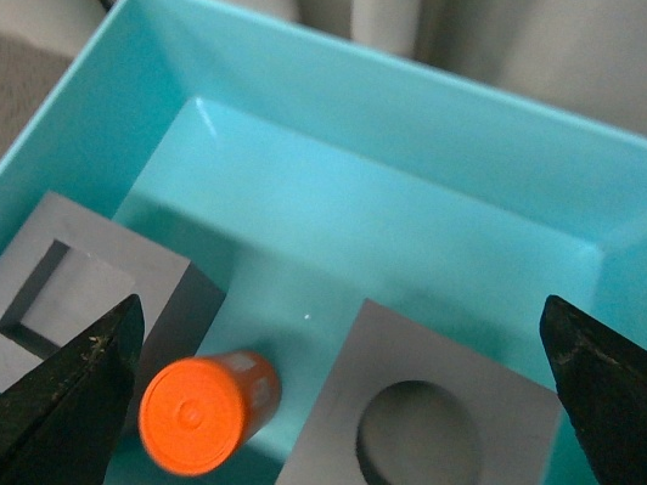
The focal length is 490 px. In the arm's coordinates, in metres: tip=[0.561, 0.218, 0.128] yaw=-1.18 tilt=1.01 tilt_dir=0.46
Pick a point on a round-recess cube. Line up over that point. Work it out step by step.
Round-recess cube: at (389, 359)
Going straight down, the gripper lands at: (339, 379)
Offset right in the image ≈ 0.022 m
Offset up in the image ≈ 0.008 m
Image right, in the arm's axes = (cos(yaw), sin(yaw)) = (cos(-1.18), sin(-1.18)) = (0.381, -0.925)
Image up, in the arm's axes = (-sin(yaw), cos(yaw)) = (0.925, 0.381)
Move = offset right * image right + offset up * image up = 0.022 * (0.381, -0.925) + 0.008 * (0.925, 0.381) = (0.016, -0.017) m
Goal = tip + move = (0.561, 0.218) + (0.016, -0.017) = (0.577, 0.201) m
Distance to move = sqrt(0.016^2 + (-0.017)^2) = 0.023 m
Lined up to begin with (within 0.02 m)? 0.023 >= 0.02, so no
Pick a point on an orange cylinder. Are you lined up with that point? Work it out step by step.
Orange cylinder: at (193, 418)
Going straight down, the gripper lands at: (339, 379)
Offset right in the image ≈ -0.060 m
Offset up in the image ≈ -0.016 m
Image right, in the arm's axes = (cos(yaw), sin(yaw)) = (cos(-1.18), sin(-1.18)) = (0.381, -0.925)
Image up, in the arm's axes = (-sin(yaw), cos(yaw)) = (0.925, 0.381)
Move = offset right * image right + offset up * image up = -0.060 * (0.381, -0.925) + (-0.016) * (0.925, 0.381) = (-0.038, 0.049) m
Goal = tip + move = (0.561, 0.218) + (-0.038, 0.049) = (0.523, 0.267) m
Distance to move = sqrt((-0.038)^2 + 0.049^2) = 0.062 m
Lined up (within 0.02 m)? 0.062 >= 0.02, so no
